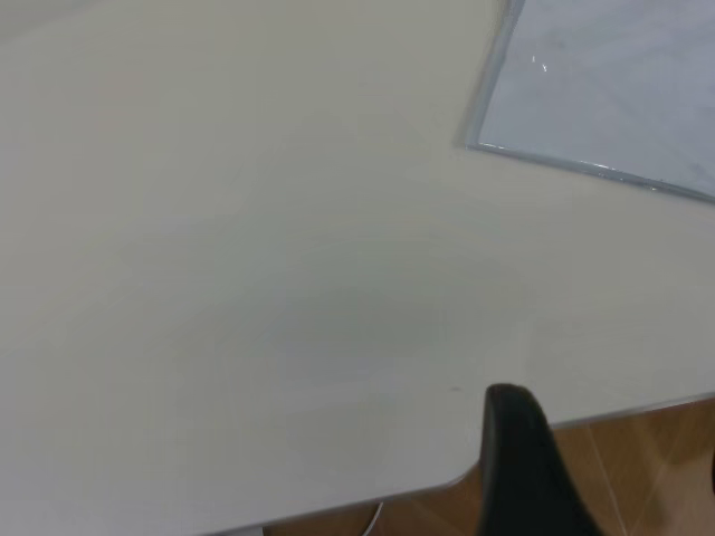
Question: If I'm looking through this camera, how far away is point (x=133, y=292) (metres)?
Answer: Around 0.520 m.

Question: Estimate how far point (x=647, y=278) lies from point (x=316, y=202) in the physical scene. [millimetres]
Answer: Around 257 mm.

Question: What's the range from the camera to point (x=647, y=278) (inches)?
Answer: Around 20.0 in.

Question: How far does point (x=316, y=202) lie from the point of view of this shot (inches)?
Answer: Around 21.6 in.

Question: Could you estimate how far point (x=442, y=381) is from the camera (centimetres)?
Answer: Around 48.1 cm.

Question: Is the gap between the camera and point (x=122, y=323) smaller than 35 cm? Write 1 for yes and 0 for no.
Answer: 0

